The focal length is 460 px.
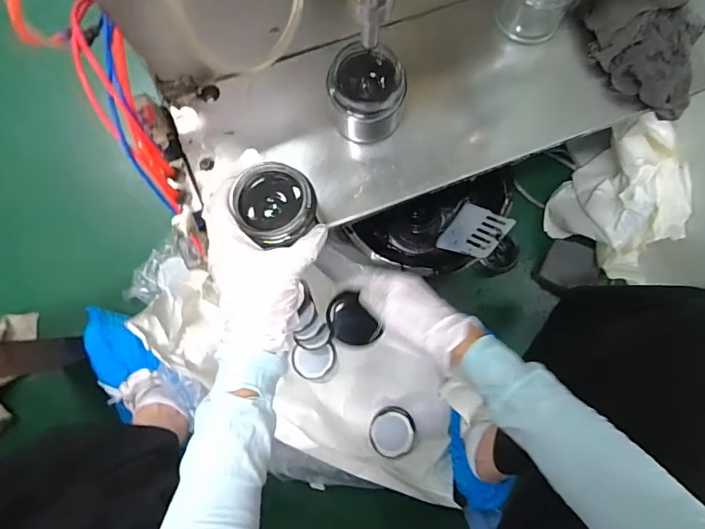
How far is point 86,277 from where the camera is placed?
758mm

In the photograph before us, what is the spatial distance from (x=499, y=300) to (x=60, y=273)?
27.44 inches

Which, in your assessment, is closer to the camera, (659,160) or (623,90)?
(623,90)

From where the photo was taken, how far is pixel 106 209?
2.488 feet

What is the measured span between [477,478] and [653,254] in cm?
43.0

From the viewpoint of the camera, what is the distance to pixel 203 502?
1.015 ft

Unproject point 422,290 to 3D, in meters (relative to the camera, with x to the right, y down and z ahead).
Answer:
(0.069, 0.026, 0.450)

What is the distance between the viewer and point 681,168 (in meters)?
0.593

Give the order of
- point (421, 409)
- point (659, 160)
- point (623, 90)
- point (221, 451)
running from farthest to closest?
point (421, 409) > point (659, 160) > point (623, 90) > point (221, 451)

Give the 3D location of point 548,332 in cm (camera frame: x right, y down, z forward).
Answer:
(24.0, 8.3, 55.1)

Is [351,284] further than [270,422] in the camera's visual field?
Yes

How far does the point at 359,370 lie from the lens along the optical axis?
2.277ft

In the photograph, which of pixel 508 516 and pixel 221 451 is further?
pixel 508 516

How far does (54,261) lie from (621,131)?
33.68 inches

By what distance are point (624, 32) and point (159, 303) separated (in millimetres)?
575

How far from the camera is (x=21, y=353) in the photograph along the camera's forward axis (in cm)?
73.5

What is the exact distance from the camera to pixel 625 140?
1.853 ft

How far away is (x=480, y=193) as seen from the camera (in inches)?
28.15

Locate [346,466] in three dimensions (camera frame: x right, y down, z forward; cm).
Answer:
(-0.7, 27.7, 63.6)

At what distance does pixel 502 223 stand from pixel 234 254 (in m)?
0.434

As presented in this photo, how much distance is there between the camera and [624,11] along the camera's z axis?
1.333ft

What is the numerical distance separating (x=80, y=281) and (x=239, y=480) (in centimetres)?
57.4

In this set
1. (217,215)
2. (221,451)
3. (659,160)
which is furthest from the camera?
(659,160)
